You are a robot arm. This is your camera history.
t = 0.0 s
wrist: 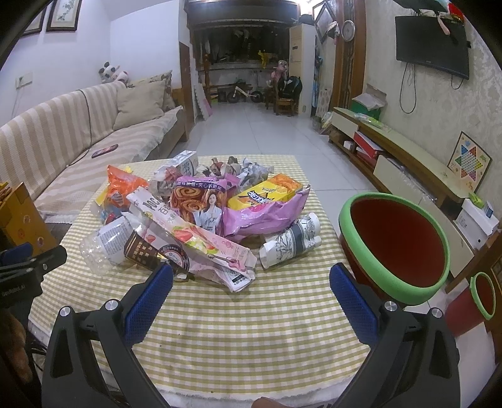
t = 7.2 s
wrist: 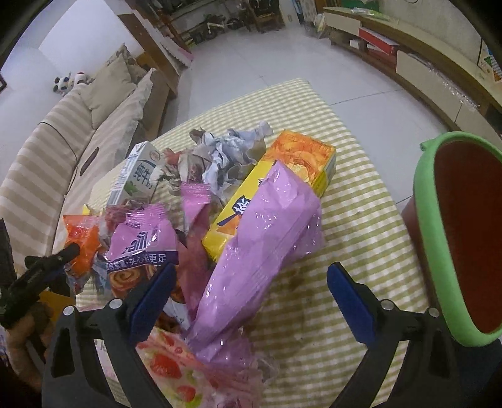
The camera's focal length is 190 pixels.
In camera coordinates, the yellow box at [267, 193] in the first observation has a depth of 32.0 cm.
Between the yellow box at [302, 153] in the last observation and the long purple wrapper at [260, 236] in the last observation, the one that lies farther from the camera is the yellow box.
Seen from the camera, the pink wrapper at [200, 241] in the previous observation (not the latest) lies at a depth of 18.6 cm.
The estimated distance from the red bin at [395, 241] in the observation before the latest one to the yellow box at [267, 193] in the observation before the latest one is 33.1 cm.
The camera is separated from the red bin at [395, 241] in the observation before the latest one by 35.6 cm.
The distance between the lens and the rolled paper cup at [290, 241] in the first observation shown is 22.3 cm.
